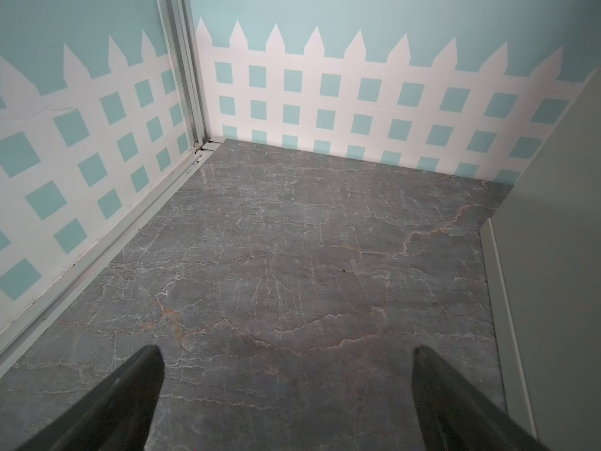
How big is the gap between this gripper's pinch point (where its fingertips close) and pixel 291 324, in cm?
12.3

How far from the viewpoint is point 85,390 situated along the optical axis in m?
0.17

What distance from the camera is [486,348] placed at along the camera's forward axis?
0.22m

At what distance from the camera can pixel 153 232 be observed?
273 millimetres

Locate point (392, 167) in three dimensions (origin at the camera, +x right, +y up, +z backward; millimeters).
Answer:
(143, 86, -404)

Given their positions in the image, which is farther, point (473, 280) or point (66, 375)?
point (473, 280)

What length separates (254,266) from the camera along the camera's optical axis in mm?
253

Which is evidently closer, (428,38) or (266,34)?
(428,38)

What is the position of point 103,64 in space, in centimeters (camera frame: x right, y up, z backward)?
(-23.5, 17.9, -28.0)

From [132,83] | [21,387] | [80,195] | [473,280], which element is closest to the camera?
[21,387]

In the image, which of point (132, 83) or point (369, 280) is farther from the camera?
point (132, 83)

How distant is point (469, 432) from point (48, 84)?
380 millimetres

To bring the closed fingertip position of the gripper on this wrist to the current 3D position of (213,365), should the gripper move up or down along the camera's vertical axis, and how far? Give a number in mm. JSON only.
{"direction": "down", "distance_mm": 50}

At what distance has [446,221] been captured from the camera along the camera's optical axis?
32.3cm

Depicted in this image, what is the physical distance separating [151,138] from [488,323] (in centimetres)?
46.9

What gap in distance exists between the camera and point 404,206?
33.9cm

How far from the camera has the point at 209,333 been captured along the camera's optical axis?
0.20m

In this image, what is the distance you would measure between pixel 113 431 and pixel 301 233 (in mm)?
231

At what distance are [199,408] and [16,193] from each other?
0.25m

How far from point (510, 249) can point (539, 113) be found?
0.810 feet

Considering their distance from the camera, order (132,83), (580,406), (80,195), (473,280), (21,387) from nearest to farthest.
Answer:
(580,406) < (21,387) < (473,280) < (80,195) < (132,83)

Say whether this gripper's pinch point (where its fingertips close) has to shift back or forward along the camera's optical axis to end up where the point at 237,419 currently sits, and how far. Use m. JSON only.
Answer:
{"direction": "forward", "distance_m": 0.071}

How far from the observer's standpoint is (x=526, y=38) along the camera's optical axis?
12.75 inches

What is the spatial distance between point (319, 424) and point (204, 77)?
1.566 feet

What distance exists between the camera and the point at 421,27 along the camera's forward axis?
33.3 centimetres

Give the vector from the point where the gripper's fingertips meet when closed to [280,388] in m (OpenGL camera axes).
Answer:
(-0.007, -0.060, -0.086)

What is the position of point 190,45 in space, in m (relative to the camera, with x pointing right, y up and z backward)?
(-0.178, 0.270, -0.386)
